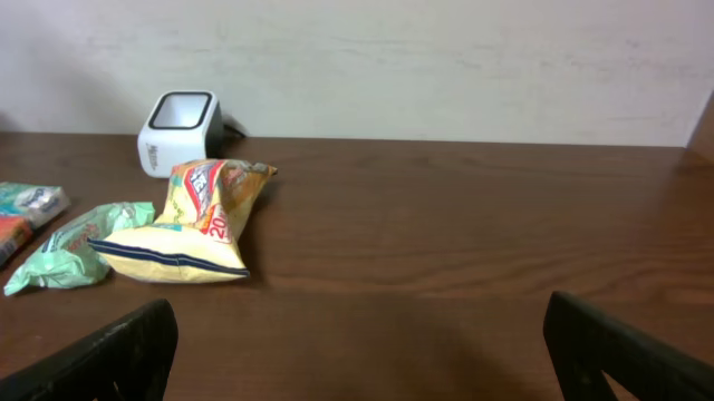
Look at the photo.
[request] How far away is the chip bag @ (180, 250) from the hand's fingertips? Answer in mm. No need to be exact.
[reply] 238
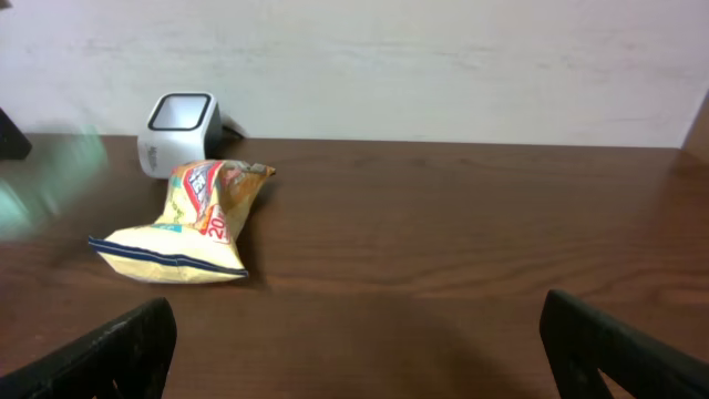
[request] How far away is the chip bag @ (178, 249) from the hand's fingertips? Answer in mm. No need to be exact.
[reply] 238
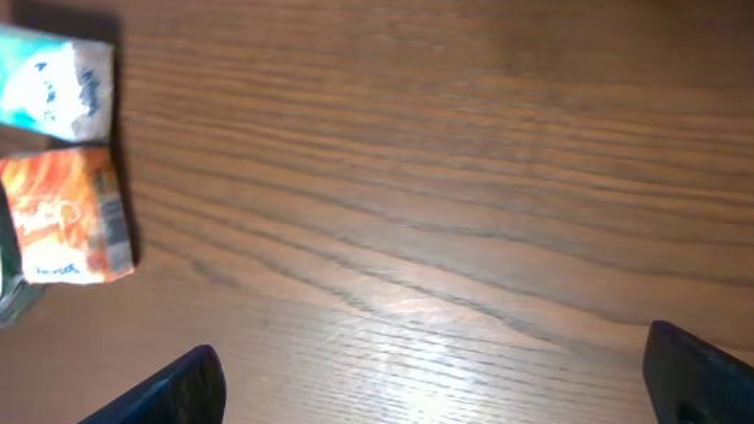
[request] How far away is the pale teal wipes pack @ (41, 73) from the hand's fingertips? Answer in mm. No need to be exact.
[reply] 248
